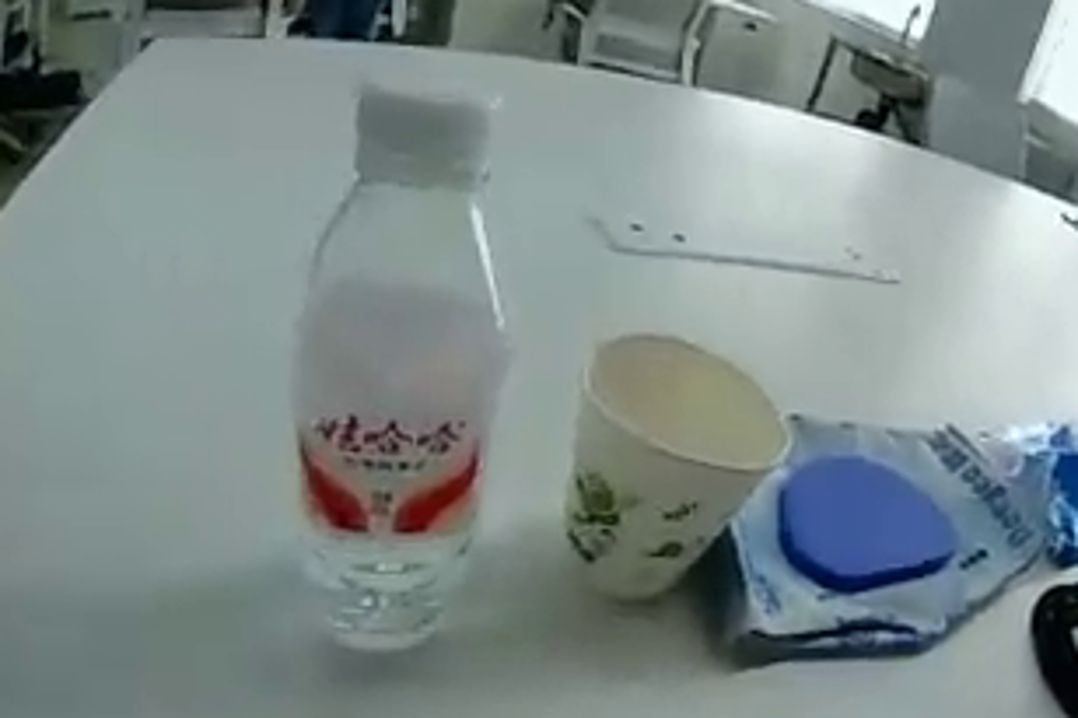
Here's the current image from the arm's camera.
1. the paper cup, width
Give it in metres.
About 0.086 metres across.
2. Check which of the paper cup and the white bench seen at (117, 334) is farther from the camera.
That's the white bench.
